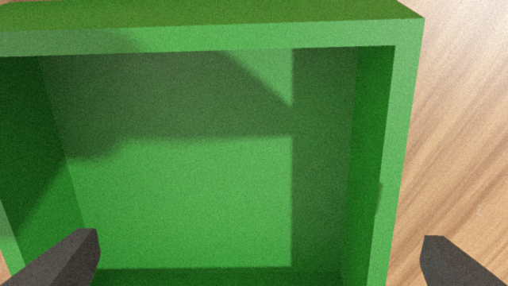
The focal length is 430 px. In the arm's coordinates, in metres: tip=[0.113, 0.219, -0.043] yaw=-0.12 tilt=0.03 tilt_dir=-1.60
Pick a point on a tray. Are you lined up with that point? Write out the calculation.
Tray: at (207, 137)
Where the gripper would land: (260, 138)
Gap right in the image ≈ -0.019 m
Gap up in the image ≈ 0.000 m
Image right, in the arm's axes = (cos(yaw), sin(yaw)) = (cos(-0.12), sin(-0.12)) = (0.993, -0.120)
Image up, in the arm's axes = (-sin(yaw), cos(yaw)) = (0.120, 0.993)
Move = gap right * image right + gap up * image up = -0.019 * (0.993, -0.120) + 0.000 * (0.120, 0.993) = (-0.019, 0.002) m
Target = tip + move = (0.113, 0.219) + (-0.019, 0.002) = (0.094, 0.221) m
Distance to move = sqrt((-0.019)^2 + 0.002^2) = 0.019 m
Lined up (within 0.02 m)? 0.019 < 0.02, so yes
